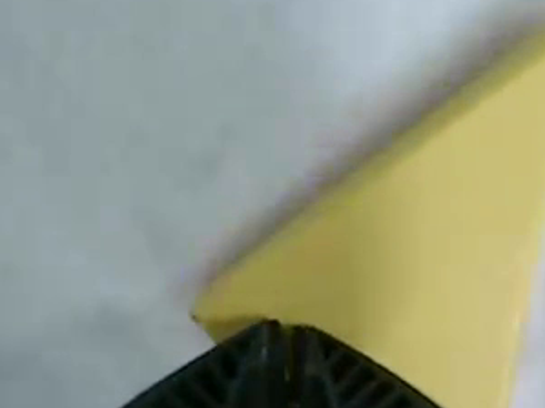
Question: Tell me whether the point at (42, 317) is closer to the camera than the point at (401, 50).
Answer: no

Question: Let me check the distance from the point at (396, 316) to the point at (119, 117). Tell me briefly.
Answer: Somewhere around 53 mm.

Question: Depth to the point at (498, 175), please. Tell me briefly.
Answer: About 121 mm.

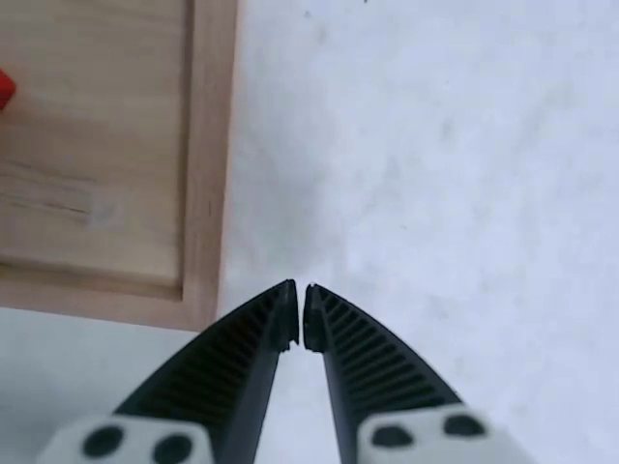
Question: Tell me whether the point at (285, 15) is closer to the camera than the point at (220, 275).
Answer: yes

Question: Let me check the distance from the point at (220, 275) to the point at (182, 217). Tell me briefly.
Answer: Somewhere around 21 mm.

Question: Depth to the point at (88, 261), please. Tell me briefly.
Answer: About 134 mm.

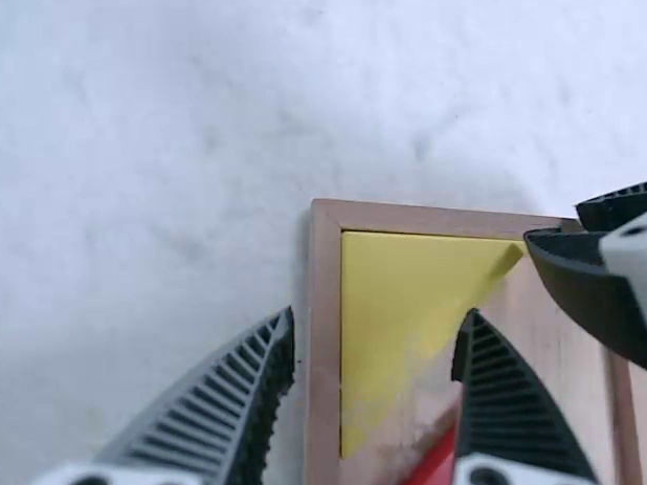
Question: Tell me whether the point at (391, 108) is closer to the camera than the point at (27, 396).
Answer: no

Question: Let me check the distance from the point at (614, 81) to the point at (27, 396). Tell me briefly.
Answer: Somewhere around 250 mm.

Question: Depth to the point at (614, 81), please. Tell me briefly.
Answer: About 206 mm.

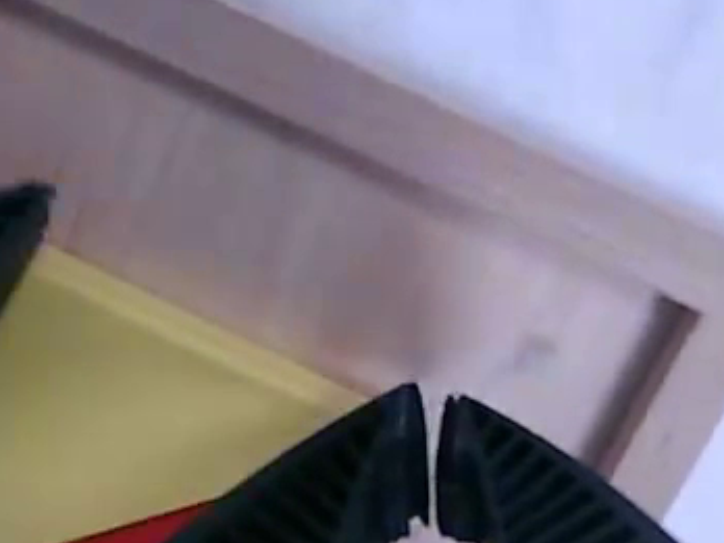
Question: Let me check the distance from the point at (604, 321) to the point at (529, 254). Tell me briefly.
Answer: Somewhere around 15 mm.

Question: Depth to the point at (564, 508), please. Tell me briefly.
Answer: About 102 mm.

